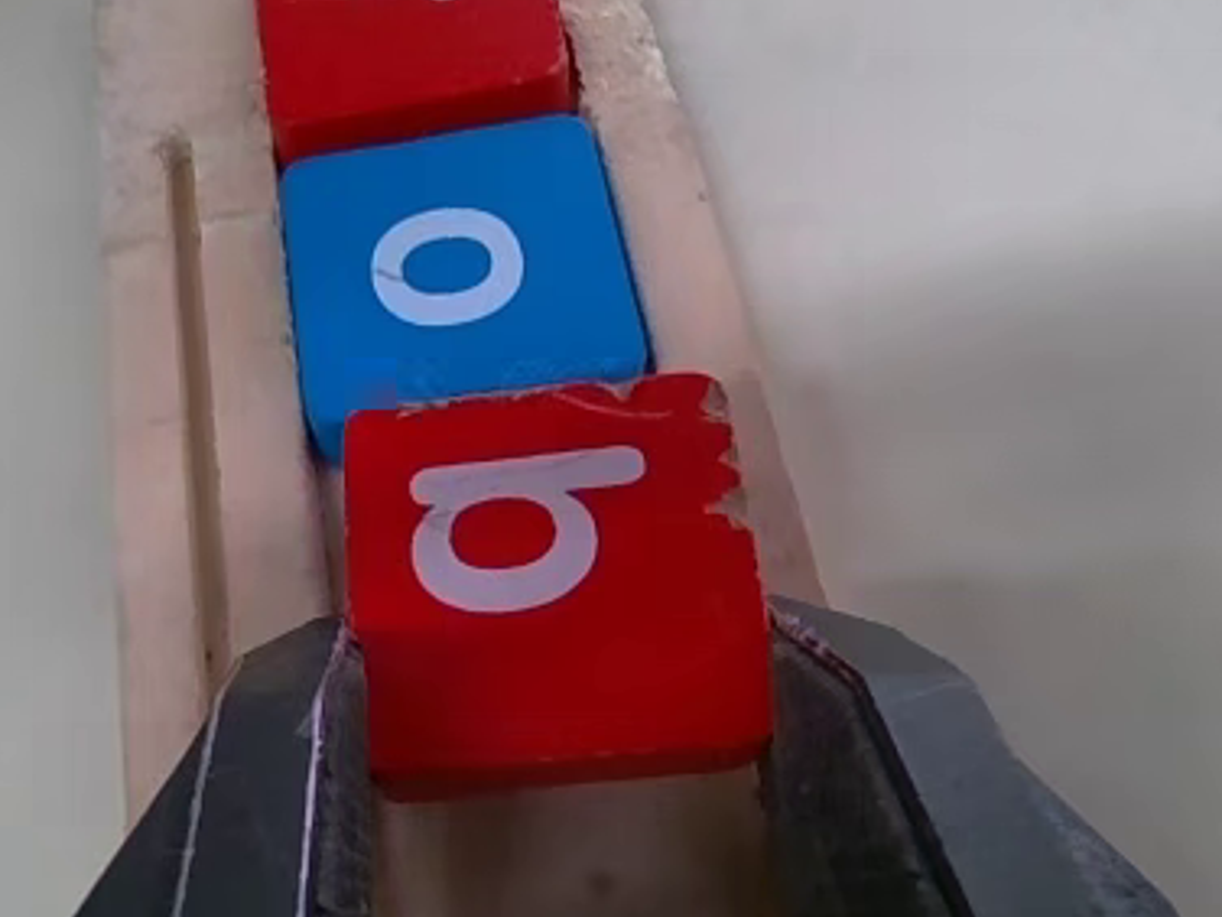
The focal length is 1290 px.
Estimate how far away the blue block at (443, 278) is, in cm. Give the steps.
Physical size ≈ 3.1 cm
Edge pixels: (295, 316), (619, 235)
Size in the image = √((619 - 295)² + (316 - 235)²) = 334 px
Distance from the camera = focal length × physical size / size in the image = 1290 × 3.1 / 334 = 12.0 cm
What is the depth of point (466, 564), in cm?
9.7
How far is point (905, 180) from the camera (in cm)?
12.8
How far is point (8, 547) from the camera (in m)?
0.118
